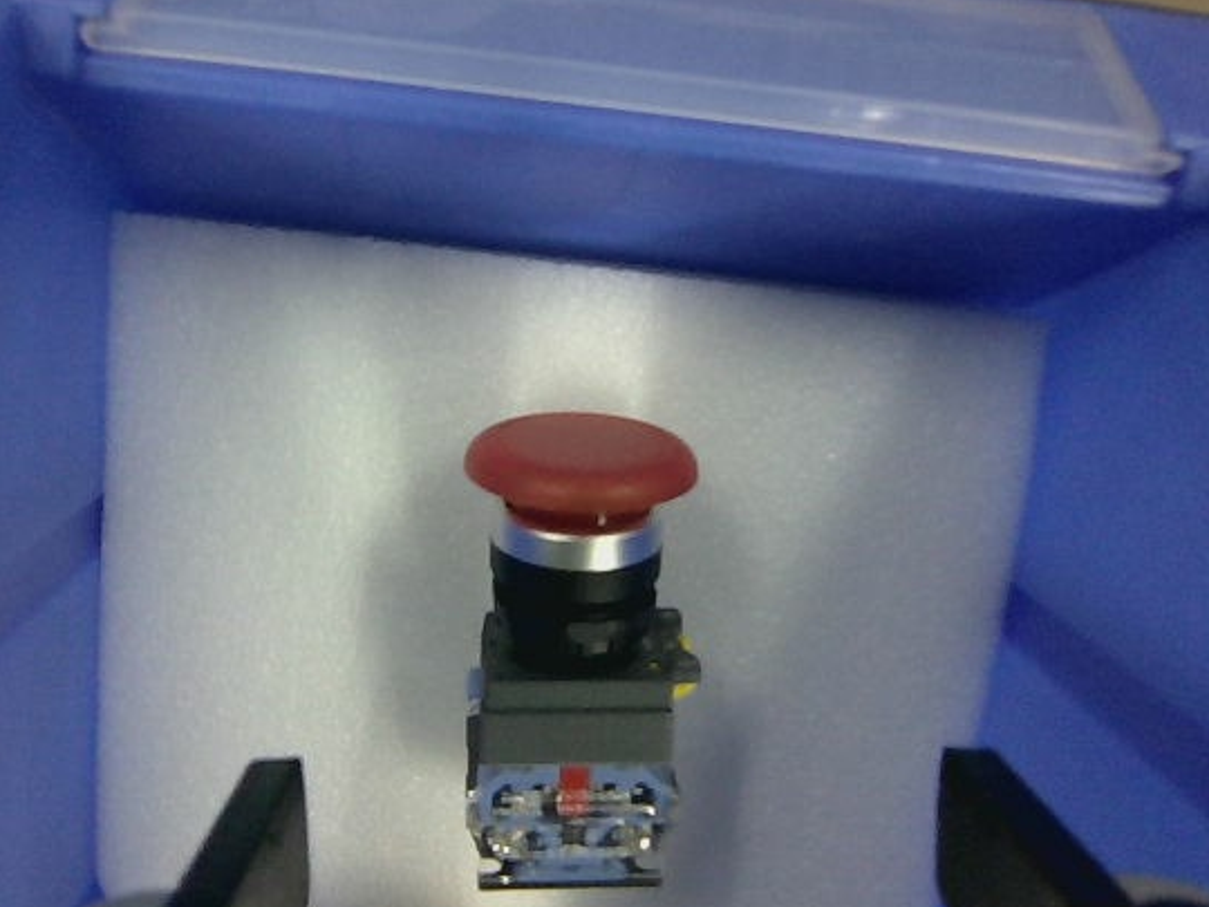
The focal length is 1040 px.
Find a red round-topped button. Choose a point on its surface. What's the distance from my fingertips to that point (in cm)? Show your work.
Where the fingertips would meet: at (616, 778), depth ~ 16.0 cm
Red round-topped button: at (572, 471), depth ~ 16.4 cm
Forward = object depth - fingertip depth = 16.4 - 16.0 = 0.4 cm
Right of the fingertips ~ -0.7 cm
Down from the fingertips ~ -4.7 cm
Total distance = sqrt(forward**2 + right**2 + down**2) = sqrt(0.4**2 + (-0.7)**2 + (-4.7)**2) = 4.8 cm
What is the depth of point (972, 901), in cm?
13.4
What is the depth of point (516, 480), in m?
0.165
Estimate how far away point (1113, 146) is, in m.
0.150
